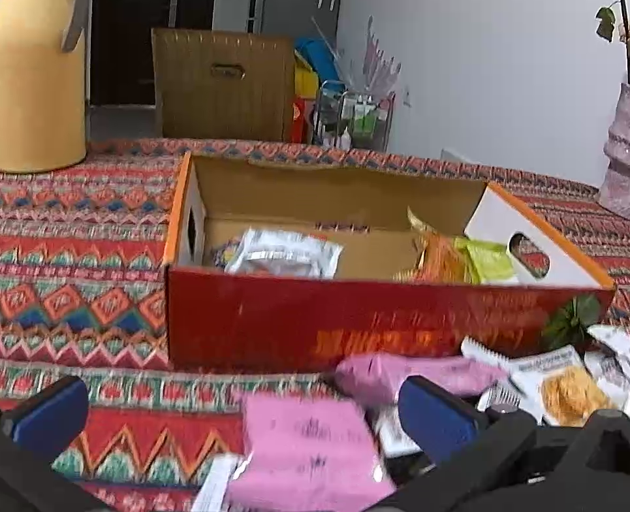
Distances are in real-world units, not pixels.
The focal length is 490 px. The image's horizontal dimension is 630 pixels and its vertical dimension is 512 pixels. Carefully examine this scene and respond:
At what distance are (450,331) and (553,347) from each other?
104mm

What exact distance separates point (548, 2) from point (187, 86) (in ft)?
3.399

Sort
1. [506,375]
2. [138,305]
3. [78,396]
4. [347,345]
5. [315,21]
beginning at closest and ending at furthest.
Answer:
[78,396] < [506,375] < [347,345] < [138,305] < [315,21]

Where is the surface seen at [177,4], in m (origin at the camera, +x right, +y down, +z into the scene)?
(-1.282, -2.489, 4.219)

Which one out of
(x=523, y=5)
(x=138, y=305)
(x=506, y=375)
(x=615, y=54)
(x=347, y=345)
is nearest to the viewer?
(x=506, y=375)

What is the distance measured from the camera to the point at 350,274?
0.431m

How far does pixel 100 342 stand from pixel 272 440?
14.7cm

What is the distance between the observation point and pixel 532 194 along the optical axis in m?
0.787

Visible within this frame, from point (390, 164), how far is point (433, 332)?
512 millimetres

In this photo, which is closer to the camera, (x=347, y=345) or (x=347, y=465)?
(x=347, y=465)

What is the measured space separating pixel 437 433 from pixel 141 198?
1.527 feet

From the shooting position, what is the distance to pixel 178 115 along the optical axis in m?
1.167

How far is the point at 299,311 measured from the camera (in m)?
0.276

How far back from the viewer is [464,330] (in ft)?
1.013

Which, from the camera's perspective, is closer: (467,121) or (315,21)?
(467,121)

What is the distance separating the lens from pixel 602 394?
26.8 cm

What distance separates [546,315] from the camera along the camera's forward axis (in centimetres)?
31.9

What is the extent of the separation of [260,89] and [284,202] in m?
0.871

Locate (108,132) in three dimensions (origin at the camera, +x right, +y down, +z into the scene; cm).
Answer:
(-157.5, -97.2, 345.7)

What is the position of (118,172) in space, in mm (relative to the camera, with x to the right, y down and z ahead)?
(-247, -108, 577)

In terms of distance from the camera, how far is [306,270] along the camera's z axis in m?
0.315

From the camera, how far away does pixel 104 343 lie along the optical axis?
29.0 cm

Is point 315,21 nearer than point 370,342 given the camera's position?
No
